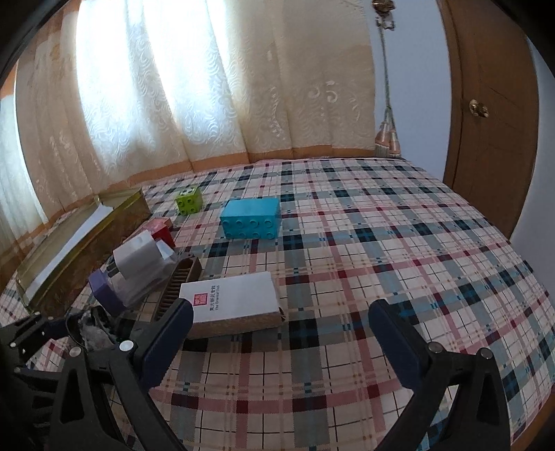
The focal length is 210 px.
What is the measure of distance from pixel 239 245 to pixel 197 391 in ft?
0.521

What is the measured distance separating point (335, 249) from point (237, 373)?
0.150 m

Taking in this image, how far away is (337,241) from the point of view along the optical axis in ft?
0.739

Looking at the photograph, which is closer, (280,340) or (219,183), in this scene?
(280,340)

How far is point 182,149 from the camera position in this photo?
44.4cm

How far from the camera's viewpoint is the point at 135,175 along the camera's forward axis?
48.6cm

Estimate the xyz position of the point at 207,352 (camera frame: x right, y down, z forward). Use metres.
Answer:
(-0.054, 0.084, 0.136)

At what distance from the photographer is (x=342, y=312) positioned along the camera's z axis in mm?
155

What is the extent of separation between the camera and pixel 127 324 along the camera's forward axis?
0.507 feet

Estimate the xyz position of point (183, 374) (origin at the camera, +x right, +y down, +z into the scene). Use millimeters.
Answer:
(-70, 99, 120)

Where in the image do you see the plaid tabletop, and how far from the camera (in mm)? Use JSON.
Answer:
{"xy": [382, 243], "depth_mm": 215}

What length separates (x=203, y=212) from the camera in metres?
0.309

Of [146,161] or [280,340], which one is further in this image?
[146,161]

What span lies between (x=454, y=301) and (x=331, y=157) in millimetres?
415

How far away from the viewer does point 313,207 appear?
28.8cm

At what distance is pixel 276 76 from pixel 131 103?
358 millimetres

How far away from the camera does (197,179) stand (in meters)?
0.439

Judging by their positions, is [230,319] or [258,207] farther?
[258,207]
